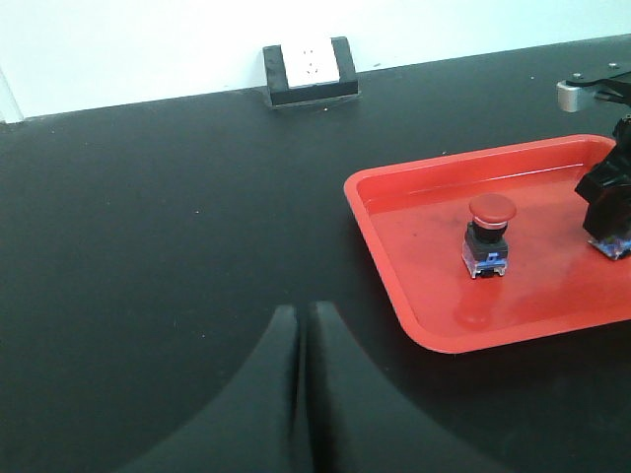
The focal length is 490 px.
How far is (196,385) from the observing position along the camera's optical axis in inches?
15.47

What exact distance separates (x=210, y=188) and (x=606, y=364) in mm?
451

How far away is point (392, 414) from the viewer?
0.240 ft

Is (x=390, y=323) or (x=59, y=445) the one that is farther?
(x=390, y=323)

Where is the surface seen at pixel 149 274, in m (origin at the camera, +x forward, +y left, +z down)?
(0.500, 0.159, 0.061)

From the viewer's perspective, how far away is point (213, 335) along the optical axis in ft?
1.416

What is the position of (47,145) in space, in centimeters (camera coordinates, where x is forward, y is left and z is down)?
(74.5, 39.0, -10.6)

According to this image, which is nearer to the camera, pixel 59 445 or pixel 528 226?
pixel 59 445

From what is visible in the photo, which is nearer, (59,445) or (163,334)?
(59,445)

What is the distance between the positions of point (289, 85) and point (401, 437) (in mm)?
756

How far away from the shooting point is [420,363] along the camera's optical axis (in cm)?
39.2

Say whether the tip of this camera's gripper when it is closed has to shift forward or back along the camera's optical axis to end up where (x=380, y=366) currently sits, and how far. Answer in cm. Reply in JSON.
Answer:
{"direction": "forward", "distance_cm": 27.3}

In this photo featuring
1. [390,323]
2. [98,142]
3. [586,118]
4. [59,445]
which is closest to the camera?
[59,445]

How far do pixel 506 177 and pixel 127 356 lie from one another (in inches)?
17.76

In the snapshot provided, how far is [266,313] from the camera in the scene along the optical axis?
446 millimetres

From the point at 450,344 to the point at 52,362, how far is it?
0.331 meters

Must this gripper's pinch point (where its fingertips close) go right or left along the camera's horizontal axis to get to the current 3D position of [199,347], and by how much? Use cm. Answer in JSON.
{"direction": "left", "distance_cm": 9.2}

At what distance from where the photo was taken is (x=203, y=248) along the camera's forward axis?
52.6cm

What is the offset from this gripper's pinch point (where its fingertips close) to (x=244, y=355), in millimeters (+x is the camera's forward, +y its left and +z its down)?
(292, 52, 88)

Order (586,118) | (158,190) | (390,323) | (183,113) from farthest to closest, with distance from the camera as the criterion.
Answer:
(183,113), (586,118), (158,190), (390,323)

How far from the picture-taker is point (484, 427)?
1.142ft

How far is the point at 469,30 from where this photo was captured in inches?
34.04

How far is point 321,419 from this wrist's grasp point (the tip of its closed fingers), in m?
0.032

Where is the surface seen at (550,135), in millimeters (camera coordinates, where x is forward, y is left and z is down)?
(655, -326, -106)

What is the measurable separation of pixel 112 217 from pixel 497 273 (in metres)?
0.432

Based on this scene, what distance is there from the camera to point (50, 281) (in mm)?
504

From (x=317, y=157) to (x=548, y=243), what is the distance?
30.3cm
